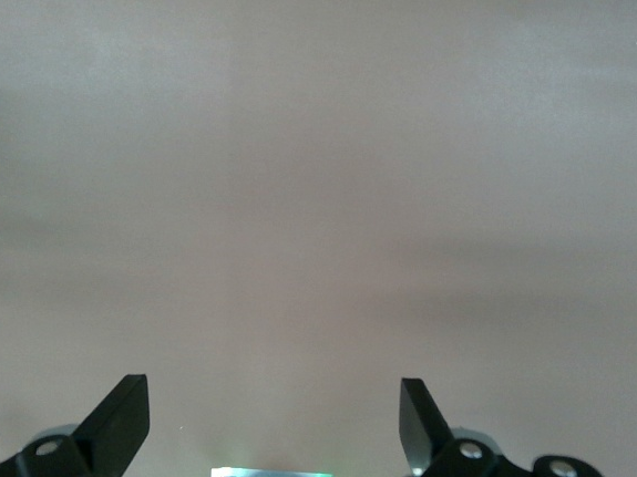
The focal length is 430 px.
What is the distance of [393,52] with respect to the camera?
543 mm

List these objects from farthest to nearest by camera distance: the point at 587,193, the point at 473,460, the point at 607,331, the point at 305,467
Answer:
the point at 305,467, the point at 607,331, the point at 587,193, the point at 473,460

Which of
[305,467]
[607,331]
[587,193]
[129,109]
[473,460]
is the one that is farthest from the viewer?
[305,467]

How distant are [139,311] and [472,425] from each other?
21.29 inches

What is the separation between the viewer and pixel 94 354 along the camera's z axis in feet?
2.094

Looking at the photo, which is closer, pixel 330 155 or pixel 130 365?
pixel 330 155

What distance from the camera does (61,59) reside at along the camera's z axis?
1.760ft

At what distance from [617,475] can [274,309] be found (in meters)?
0.617

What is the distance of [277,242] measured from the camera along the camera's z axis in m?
0.601

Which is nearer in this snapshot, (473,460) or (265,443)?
(473,460)

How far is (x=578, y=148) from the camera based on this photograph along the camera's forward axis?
576 mm

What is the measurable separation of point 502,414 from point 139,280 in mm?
588

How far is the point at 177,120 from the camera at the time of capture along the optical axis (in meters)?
0.558

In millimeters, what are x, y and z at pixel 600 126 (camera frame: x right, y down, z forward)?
(374, -148, 570)

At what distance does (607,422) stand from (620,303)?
0.650ft

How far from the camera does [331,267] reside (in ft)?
2.004

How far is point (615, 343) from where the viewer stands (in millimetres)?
647

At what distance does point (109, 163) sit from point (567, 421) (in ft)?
2.573

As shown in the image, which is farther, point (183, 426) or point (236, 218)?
point (183, 426)

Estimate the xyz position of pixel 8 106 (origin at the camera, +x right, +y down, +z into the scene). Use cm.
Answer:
(-41.1, -17.5, 54.9)

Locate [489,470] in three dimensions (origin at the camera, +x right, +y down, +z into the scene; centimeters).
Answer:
(3.9, 5.4, 10.0)

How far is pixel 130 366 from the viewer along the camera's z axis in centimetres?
64.4

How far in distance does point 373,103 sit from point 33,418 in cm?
70.5
